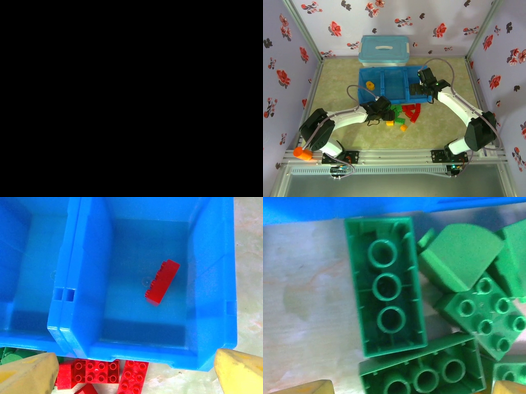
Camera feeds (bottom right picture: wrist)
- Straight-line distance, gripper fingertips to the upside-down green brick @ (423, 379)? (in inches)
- 0.7 inches
